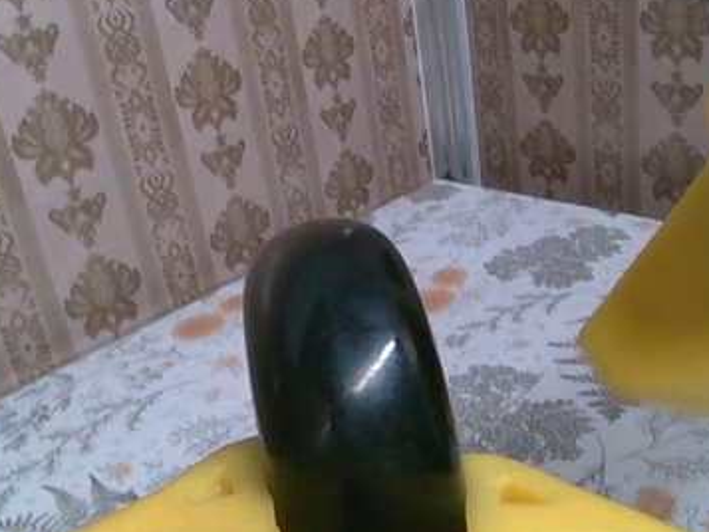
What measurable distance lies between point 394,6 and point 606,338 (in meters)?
0.709

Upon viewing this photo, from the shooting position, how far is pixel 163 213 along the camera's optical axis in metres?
0.666

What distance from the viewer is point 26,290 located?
1.965ft

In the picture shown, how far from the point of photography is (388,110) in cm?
82.4

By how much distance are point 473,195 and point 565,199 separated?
0.347ft

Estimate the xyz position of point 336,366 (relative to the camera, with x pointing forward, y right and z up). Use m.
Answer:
(0.075, -0.002, -0.010)

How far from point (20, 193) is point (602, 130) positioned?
1.732 ft

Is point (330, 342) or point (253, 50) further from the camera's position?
point (253, 50)

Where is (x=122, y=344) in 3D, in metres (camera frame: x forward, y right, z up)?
(0.608, -0.181, -0.060)

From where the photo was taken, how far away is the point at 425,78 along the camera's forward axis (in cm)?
84.6

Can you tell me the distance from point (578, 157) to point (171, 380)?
0.465 m

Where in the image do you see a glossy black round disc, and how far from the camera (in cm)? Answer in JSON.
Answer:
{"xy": [354, 447], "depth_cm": 7.2}

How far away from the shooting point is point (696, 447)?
0.414 m

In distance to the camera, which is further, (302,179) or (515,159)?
(515,159)

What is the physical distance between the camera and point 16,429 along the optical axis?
525 millimetres

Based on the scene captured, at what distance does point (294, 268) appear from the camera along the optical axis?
0.084 m

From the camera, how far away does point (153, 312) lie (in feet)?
2.229

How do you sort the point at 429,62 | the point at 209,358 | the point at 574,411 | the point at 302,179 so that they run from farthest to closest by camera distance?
the point at 429,62 → the point at 302,179 → the point at 209,358 → the point at 574,411
